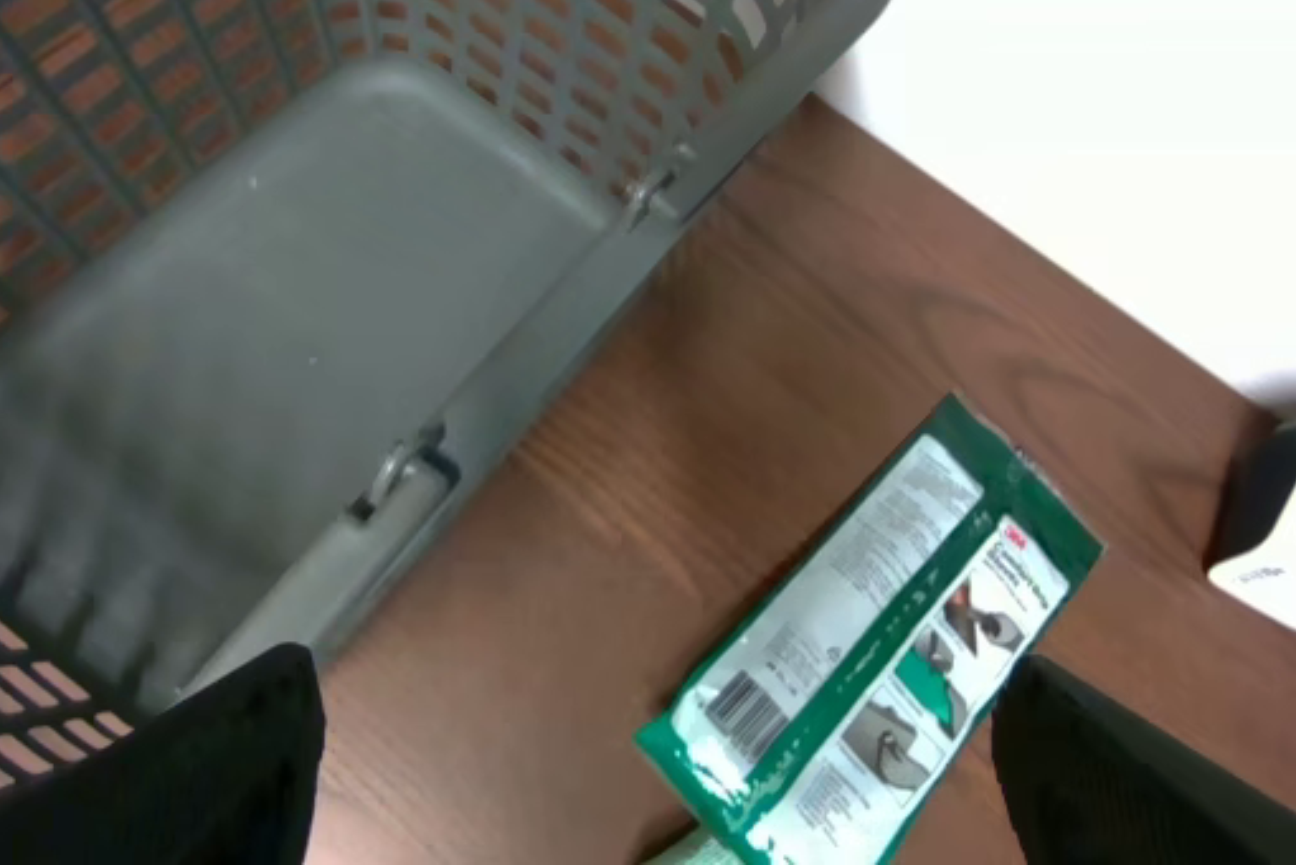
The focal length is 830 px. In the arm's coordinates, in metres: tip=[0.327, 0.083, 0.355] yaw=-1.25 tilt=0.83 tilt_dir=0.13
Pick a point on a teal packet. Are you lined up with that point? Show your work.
Teal packet: at (805, 739)
Where the gripper would land if lowered vertically: (517, 710)
Gap right in the image ≈ 0.146 m
Gap up in the image ≈ -0.012 m
Image right, in the arm's axes = (cos(yaw), sin(yaw)) = (cos(-1.25), sin(-1.25)) = (0.315, -0.949)
Image up, in the arm's axes = (-sin(yaw), cos(yaw)) = (0.949, 0.315)
Move = gap right × image right + gap up × image up = 0.146 × (0.315, -0.949) + (-0.012) × (0.949, 0.315) = (0.035, -0.142) m
New position = tip + move = (0.327, 0.083) + (0.035, -0.142) = (0.362, -0.059) m
Distance to move = √(0.035² + (-0.142)²) = 0.146 m
Lined up (within 0.02 m)? 0.146 ≥ 0.02, so no
